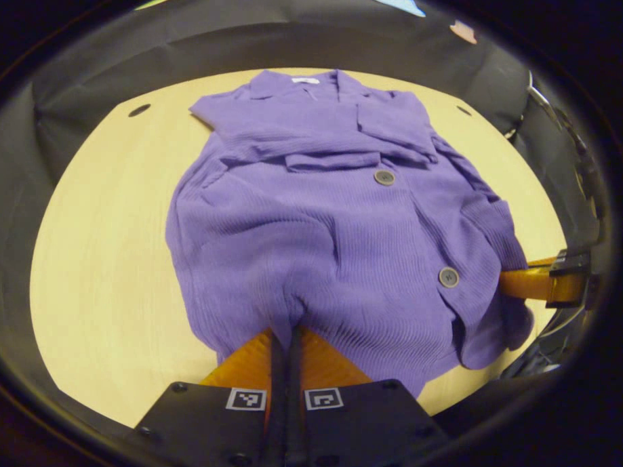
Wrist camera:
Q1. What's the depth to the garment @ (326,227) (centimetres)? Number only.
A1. 17.2

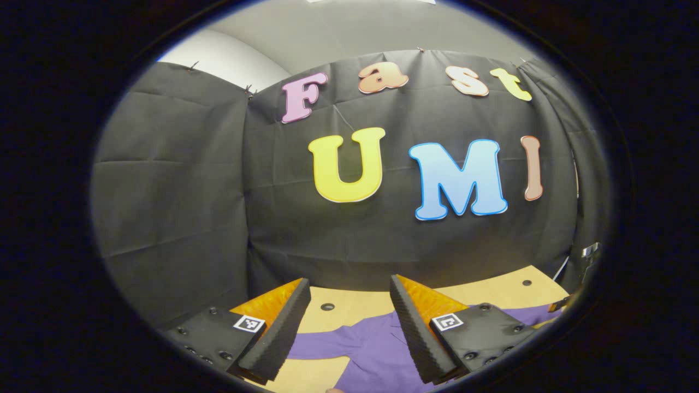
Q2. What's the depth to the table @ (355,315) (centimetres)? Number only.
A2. 52.2

